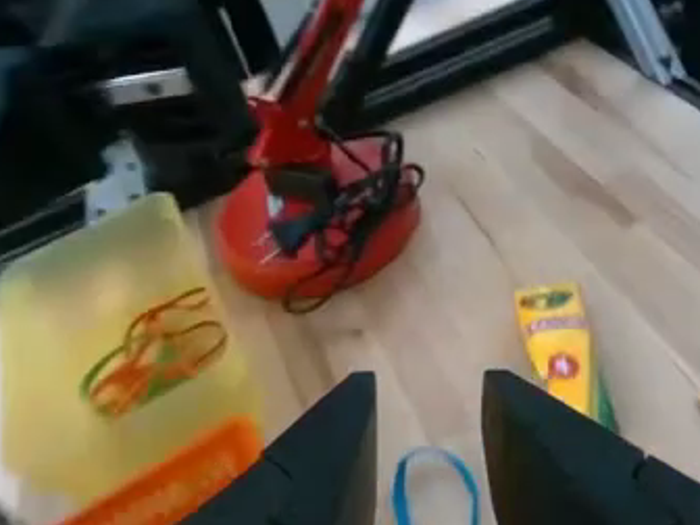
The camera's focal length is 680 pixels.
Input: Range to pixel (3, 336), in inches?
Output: 16.0 in
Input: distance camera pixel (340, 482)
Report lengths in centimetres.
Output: 6.8 cm
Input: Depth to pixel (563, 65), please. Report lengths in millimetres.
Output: 556 mm
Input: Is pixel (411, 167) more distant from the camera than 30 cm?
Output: yes
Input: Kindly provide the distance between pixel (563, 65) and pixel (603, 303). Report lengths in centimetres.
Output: 26.3 cm
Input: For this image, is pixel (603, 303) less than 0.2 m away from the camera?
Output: no
